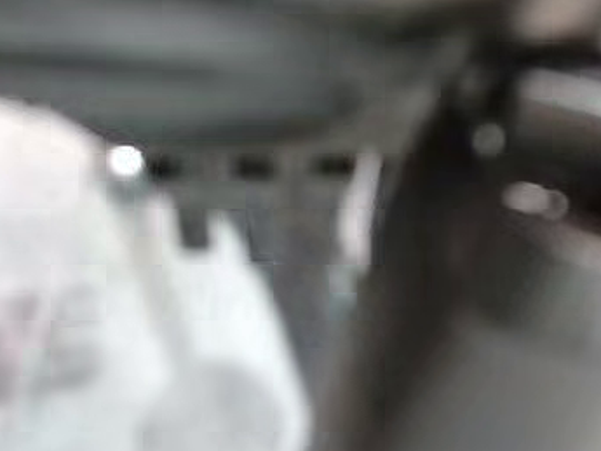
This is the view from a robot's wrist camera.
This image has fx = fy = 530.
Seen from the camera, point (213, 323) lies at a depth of 29.2 cm.
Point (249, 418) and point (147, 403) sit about 5.9 cm from each other.
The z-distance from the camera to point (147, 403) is 26.4 cm.
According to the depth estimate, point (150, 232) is 28.3 cm from the camera.
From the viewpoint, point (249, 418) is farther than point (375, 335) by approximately 22.4 cm.
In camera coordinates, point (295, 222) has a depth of 12.2 cm.
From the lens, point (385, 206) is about 6.4 cm away.
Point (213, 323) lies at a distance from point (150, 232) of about 6.0 cm.
